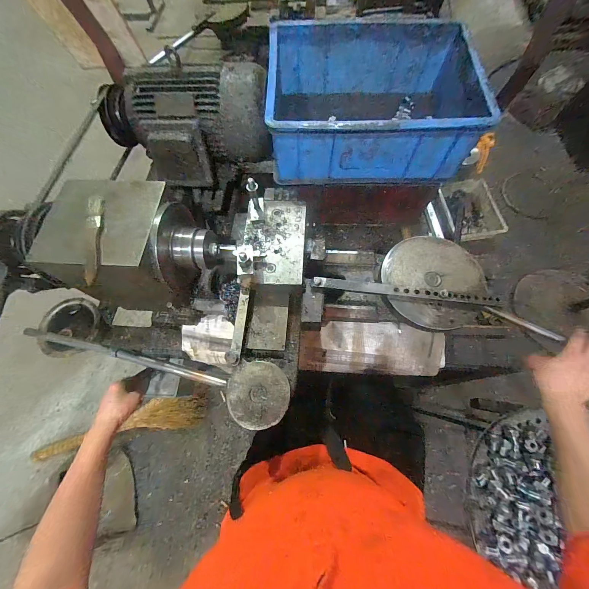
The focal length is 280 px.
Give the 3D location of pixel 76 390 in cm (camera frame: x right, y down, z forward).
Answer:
(-107.9, 47.8, 136.8)

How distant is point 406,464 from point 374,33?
0.941 m

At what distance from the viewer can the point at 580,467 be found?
36.5cm

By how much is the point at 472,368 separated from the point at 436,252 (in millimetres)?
275

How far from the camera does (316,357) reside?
62.4 centimetres

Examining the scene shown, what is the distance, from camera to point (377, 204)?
2.359 feet

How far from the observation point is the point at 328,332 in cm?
60.8

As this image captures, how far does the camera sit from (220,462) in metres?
1.223

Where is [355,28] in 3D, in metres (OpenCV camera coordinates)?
(0.134, -0.582, 0.603)

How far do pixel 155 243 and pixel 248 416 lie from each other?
0.982 feet

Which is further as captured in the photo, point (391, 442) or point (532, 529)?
point (391, 442)

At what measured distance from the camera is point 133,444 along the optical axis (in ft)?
3.984

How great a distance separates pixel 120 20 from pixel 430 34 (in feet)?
2.367

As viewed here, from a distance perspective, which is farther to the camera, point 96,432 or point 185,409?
point 185,409

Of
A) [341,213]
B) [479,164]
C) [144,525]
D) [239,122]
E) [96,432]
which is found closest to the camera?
[96,432]

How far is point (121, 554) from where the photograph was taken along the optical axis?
3.618 ft

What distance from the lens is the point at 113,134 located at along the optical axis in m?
0.671

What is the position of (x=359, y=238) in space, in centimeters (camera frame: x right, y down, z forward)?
(17.9, -15.4, 75.6)

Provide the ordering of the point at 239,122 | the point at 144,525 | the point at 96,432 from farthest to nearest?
1. the point at 144,525
2. the point at 239,122
3. the point at 96,432

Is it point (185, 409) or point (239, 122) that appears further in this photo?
point (185, 409)

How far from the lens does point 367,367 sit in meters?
0.603

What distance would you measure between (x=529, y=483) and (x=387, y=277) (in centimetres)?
44.6

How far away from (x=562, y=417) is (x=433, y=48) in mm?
753
